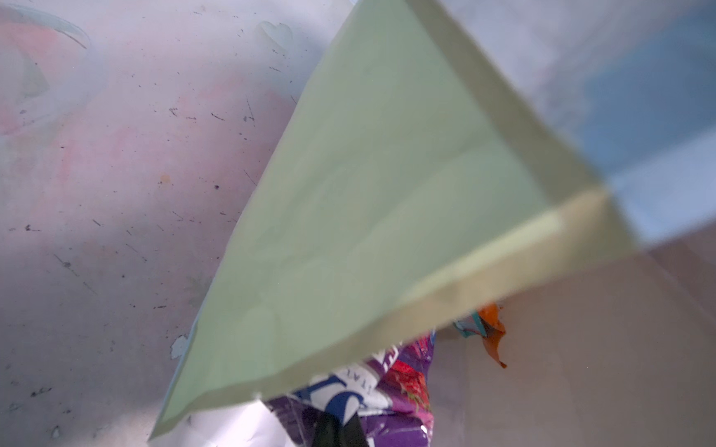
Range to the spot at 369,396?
0.083 m.

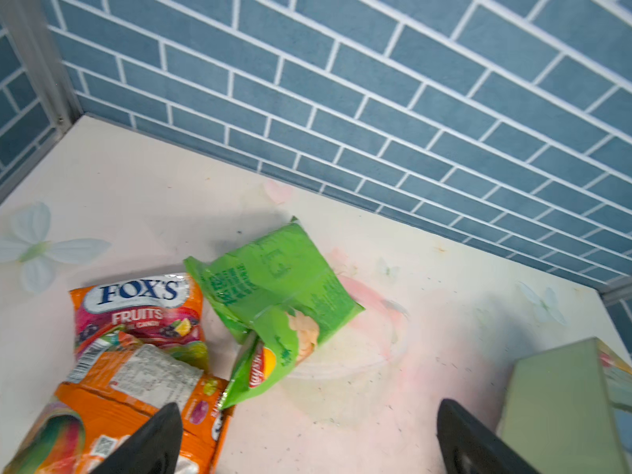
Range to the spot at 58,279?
0.290 m.

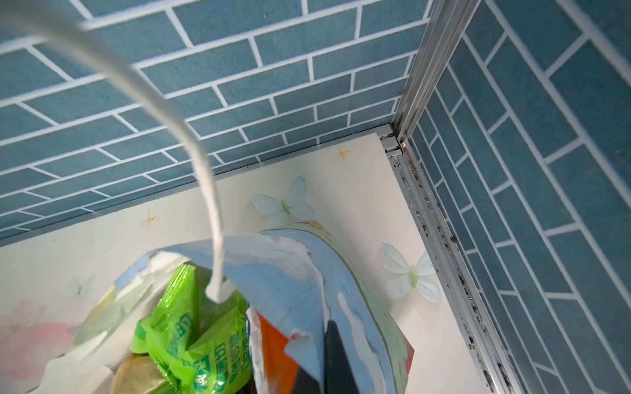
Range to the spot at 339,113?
0.397 m.

